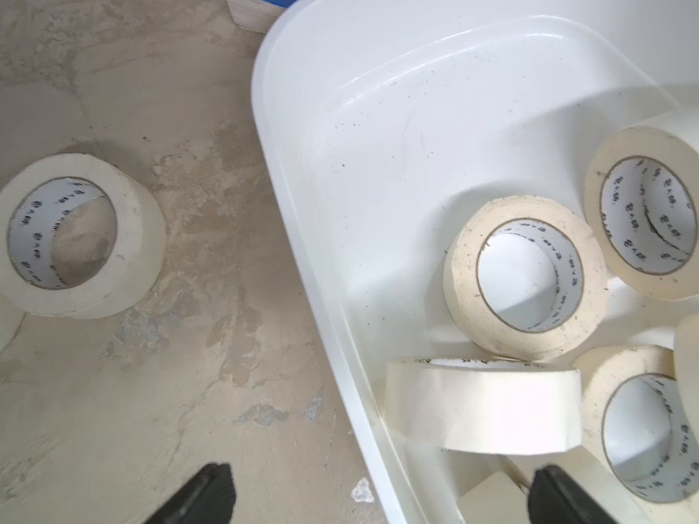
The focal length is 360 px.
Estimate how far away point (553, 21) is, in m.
0.313
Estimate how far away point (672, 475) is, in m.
0.265
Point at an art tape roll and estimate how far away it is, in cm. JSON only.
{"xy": [61, 182], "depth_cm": 27.5}
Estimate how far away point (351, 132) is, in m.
0.311
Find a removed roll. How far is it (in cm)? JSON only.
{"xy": [464, 405], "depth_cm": 18.0}
